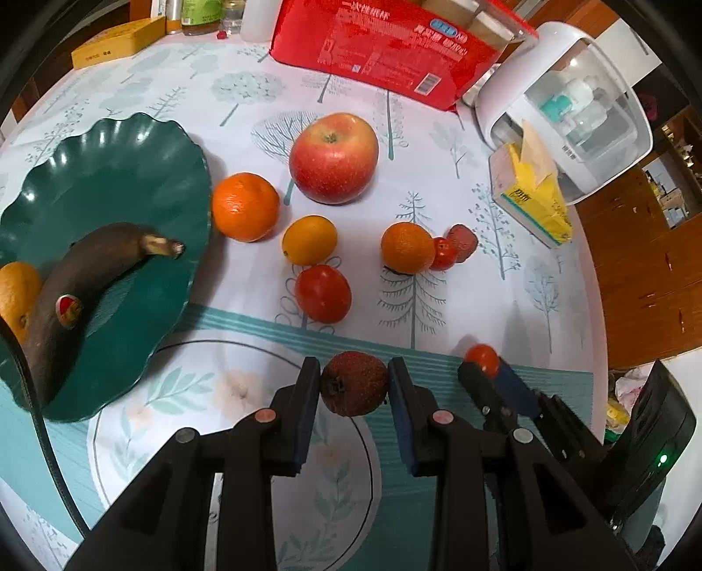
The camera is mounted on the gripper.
In the depth comparison of the small tomato @ <443, 254> and the big red apple @ <333, 158>, the closer one is the big red apple.
Of the pair the tree-print tablecloth @ <504, 307> and the mandarin @ <245, 206>, the one farther out is the tree-print tablecloth.
Along the camera's viewing axis, the small dried-looking fruit @ <354, 383> is 11 cm out.
The actual distance between the mandarin @ <245, 206> and the big red apple @ <333, 158> is close to 6 cm.
Comparing how far the larger tomato @ <323, 293> and pixel <408, 198> are from the camera, the farther is pixel <408, 198>.
Between the yellow-orange citrus @ <309, 239> and pixel <424, 125>, the nearer to the camera turns out to be the yellow-orange citrus @ <309, 239>.
The z-distance from the camera to pixel <190, 194> is 15 cm.
From the look of it, pixel <255, 298> is 16 cm from the camera.
